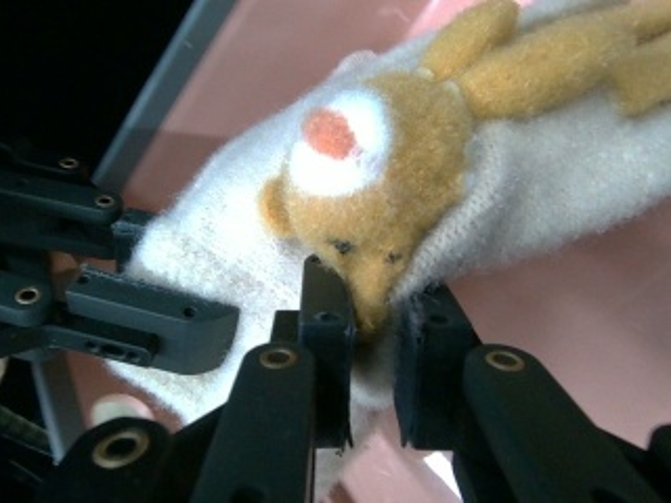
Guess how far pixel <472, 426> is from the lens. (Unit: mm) About 67 mm
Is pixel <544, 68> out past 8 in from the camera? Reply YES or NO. NO
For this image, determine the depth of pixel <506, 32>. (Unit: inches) About 3.5 in
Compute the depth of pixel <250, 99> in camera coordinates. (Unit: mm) About 191 mm
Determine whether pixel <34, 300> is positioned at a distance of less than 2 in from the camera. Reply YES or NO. NO
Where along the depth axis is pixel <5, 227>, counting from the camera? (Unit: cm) About 13.6 cm
